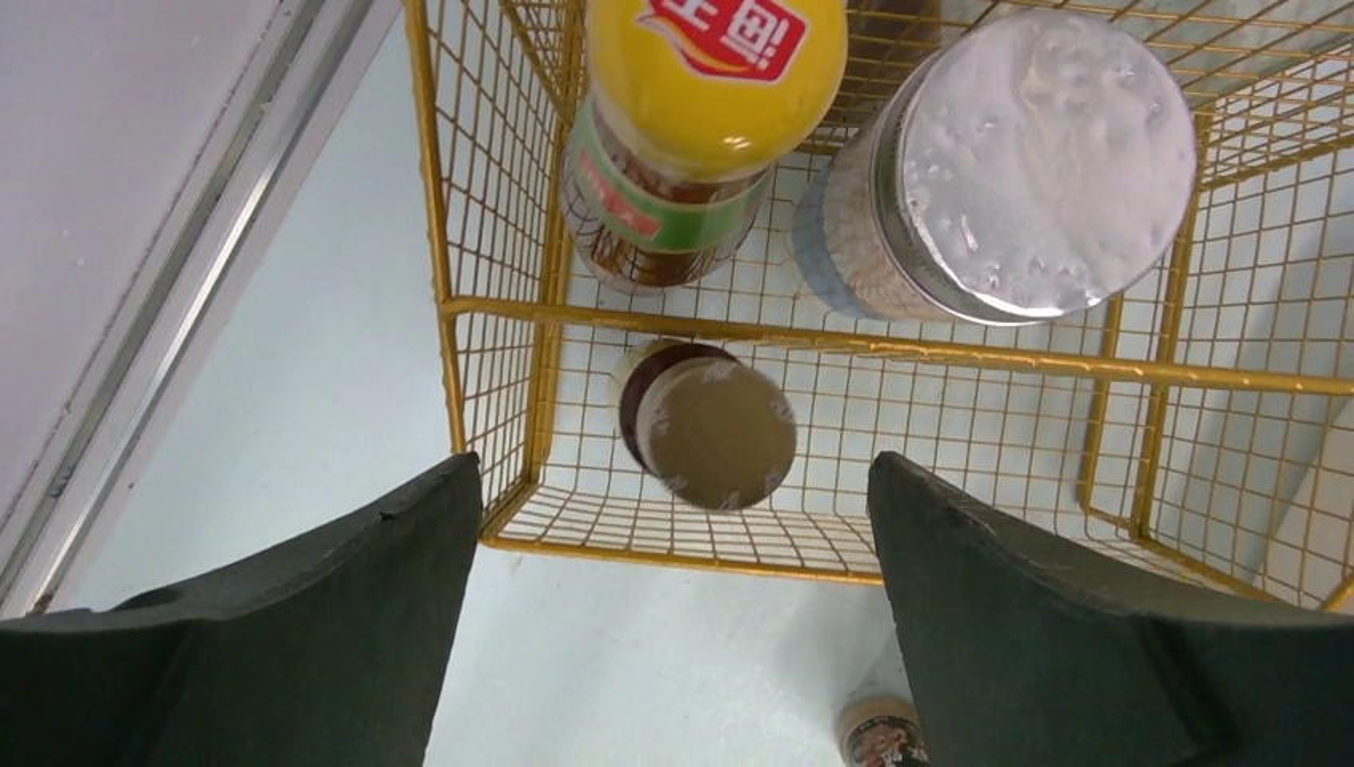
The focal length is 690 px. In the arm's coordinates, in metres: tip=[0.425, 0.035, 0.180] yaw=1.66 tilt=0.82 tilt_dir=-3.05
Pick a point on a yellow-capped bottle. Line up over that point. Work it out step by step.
Yellow-capped bottle: at (714, 64)
Spot straight below the gripper: (674, 472)
Error right in the image ≈ 0.005 m
Error up in the image ≈ 0.061 m
Image right, in the arm's axes = (cos(yaw), sin(yaw)) = (cos(1.66), sin(1.66)) = (-0.089, 0.996)
Image up, in the arm's axes = (-sin(yaw), cos(yaw)) = (-0.996, -0.089)
Move = error right × image right + error up × image up = 0.005 × (-0.089, 0.996) + 0.061 × (-0.996, -0.089) = (-0.061, 0.000) m
Goal = tip + move = (0.425, 0.035) + (-0.061, 0.000) = (0.364, 0.035) m
Length of the move = √((-0.061)² + 0.000²) = 0.061 m
Already lined up (within 0.02 m)? 0.061 ≥ 0.02, so no
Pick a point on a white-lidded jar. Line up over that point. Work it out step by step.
White-lidded jar: at (1046, 160)
Spot straight below the gripper: (674, 472)
Error right in the image ≈ 0.069 m
Error up in the image ≈ 0.061 m
Image right, in the arm's axes = (cos(yaw), sin(yaw)) = (cos(1.66), sin(1.66)) = (-0.089, 0.996)
Image up, in the arm's axes = (-sin(yaw), cos(yaw)) = (-0.996, -0.089)
Move = error right × image right + error up × image up = 0.069 × (-0.089, 0.996) + 0.061 × (-0.996, -0.089) = (-0.067, 0.063) m
Goal = tip + move = (0.425, 0.035) + (-0.067, 0.063) = (0.358, 0.098) m
Length of the move = √((-0.067)² + 0.063²) = 0.092 m
Already lined up (within 0.02 m)? 0.092 ≥ 0.02, so no
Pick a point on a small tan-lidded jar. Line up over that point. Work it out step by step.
Small tan-lidded jar: at (714, 432)
Spot straight below the gripper: (674, 472)
Error right in the image ≈ 0.007 m
Error up in the image ≈ 0.011 m
Image right, in the arm's axes = (cos(yaw), sin(yaw)) = (cos(1.66), sin(1.66)) = (-0.089, 0.996)
Image up, in the arm's axes = (-sin(yaw), cos(yaw)) = (-0.996, -0.089)
Move = error right × image right + error up × image up = 0.007 × (-0.089, 0.996) + 0.011 × (-0.996, -0.089) = (-0.012, 0.006) m
Goal = tip + move = (0.425, 0.035) + (-0.012, 0.006) = (0.413, 0.041) m
Length of the move = √((-0.012)² + 0.006²) = 0.013 m
Already lined up (within 0.02 m)? 0.013 < 0.02, so yes
